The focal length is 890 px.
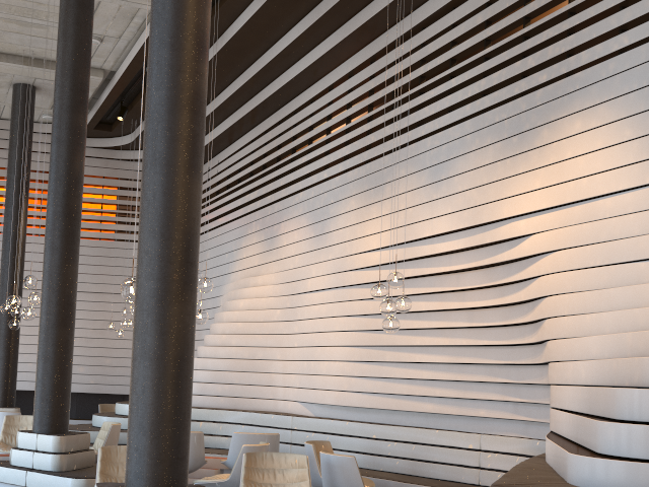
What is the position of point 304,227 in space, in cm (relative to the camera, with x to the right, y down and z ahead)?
(-27, -21, 1207)

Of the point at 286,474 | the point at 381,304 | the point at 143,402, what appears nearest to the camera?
the point at 143,402

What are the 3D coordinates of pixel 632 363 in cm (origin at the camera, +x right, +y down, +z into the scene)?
(180, 71, 538)

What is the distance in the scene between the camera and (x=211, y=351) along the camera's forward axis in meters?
13.0

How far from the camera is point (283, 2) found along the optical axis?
10670 millimetres

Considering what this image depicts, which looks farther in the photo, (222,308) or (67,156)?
(222,308)

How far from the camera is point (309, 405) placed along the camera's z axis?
11.5 meters

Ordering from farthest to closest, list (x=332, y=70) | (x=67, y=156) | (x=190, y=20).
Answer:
(x=332, y=70) > (x=67, y=156) > (x=190, y=20)

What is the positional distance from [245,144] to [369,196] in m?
5.07

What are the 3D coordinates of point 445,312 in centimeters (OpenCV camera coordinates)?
(125, 72, 936)

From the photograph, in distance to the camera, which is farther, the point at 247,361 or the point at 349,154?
the point at 247,361

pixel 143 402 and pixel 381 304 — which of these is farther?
pixel 381 304

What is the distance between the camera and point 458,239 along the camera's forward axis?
28.8 feet

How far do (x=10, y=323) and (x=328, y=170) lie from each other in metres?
5.31

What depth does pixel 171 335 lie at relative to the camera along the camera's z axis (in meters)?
5.15

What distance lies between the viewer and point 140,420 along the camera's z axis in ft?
16.7

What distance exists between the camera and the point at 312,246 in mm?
11772

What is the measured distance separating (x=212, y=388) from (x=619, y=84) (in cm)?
755

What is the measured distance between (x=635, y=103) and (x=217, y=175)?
10447mm

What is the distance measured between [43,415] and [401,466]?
155 inches

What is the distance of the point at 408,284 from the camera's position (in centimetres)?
976

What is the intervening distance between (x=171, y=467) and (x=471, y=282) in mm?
4519

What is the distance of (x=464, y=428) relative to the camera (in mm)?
9485
